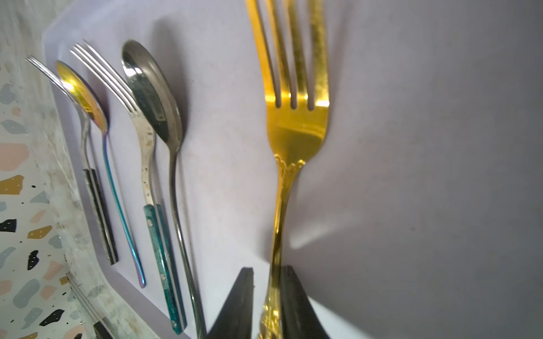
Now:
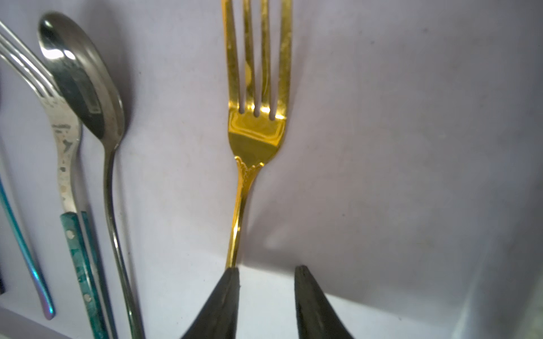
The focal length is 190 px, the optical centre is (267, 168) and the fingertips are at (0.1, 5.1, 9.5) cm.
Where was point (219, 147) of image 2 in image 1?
[260, 145]
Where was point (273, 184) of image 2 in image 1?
[316, 184]
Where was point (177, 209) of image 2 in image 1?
[226, 207]
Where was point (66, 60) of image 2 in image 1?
[140, 79]
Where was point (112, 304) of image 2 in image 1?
[180, 285]
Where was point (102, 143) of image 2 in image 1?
[168, 146]
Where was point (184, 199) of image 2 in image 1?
[231, 197]
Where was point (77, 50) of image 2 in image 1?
[146, 70]
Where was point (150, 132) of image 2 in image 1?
[202, 135]
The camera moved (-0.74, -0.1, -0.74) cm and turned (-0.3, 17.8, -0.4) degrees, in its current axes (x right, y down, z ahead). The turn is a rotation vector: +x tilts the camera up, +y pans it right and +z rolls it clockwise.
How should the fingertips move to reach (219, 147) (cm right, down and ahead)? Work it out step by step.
In image 1: (260, 145)
Lens distortion: small
Without the rotation = (260, 145) rotated by (0.3, -17.8, 0.4) degrees = (198, 142)
Shift in x = 198 - 219 = -21 px
Pixels from centre = 198 - 267 = -69 px
Depth = (focal length × move right - pixels from centre × move ahead) / shift = (190 × (-0.74) - (-69) × (-0.74)) / (-21) = (-140.6 - 51.06) / (-21) = -191.66 / (-21) = 9.1 cm
Right of the camera = (x - centre x) × depth / focal length = (219 - 267) × 9.1 / 190 = -2.3 cm
Down from the camera = (y - centre y) × depth / focal length = (147 - 168) × 9.1 / 190 = -1.0 cm
From the fingertips = (right, down, depth) - fingertips = (-2.3, -1.0, 9.1) - (0.1, 5.1, 9.5) = (-2.4, -6.1, -0.4) cm
Is that point where the fingertips would close? no
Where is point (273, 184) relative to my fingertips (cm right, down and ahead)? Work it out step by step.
In image 1: (316, 184)
Lens distortion: small
Without the rotation = (316, 184) rotated by (0.3, -17.8, 0.4) degrees = (256, 183)
Shift in x = 256 - 273 = -17 px
Pixels from centre = 256 - 267 = -11 px
Depth = (focal length × move right - pixels from centre × move ahead) / shift = (190 × (-0.74) - (-11) × (-0.74)) / (-17) = (-140.6 - 8.14) / (-17) = -148.74 / (-17) = 8.7 cm
Right of the camera = (x - centre x) × depth / focal length = (273 - 267) × 8.7 / 190 = 0.3 cm
Down from the camera = (y - centre y) × depth / focal length = (184 - 168) × 8.7 / 190 = 0.7 cm
From the fingertips = (right, down, depth) - fingertips = (0.3, 0.7, 8.7) - (0.1, 5.1, 9.5) = (0.2, -4.4, -0.8) cm
Is that point where the fingertips would close? no
